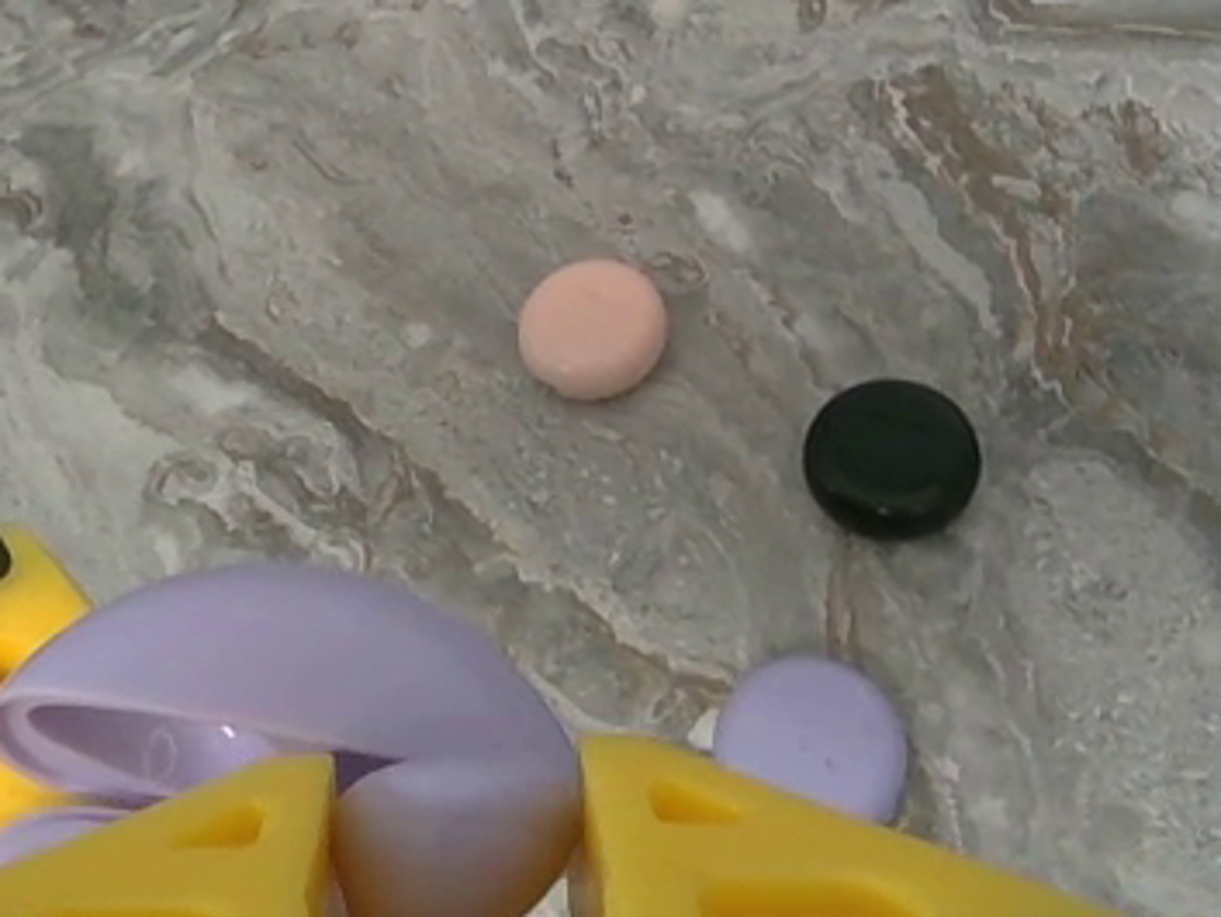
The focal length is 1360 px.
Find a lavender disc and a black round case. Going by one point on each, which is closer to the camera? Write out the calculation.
Lavender disc: pixel (811, 735), depth: about 35.0 cm
Black round case: pixel (890, 458), depth: about 38.6 cm
Compare the depths: 35.0 < 38.6
Closer: lavender disc
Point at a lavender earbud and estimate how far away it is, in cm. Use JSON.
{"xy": [454, 908], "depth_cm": 8.5}
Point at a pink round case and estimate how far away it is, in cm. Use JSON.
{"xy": [593, 327], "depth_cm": 44.4}
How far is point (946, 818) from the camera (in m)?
0.346
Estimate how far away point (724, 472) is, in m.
0.419
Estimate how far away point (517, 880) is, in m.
0.086
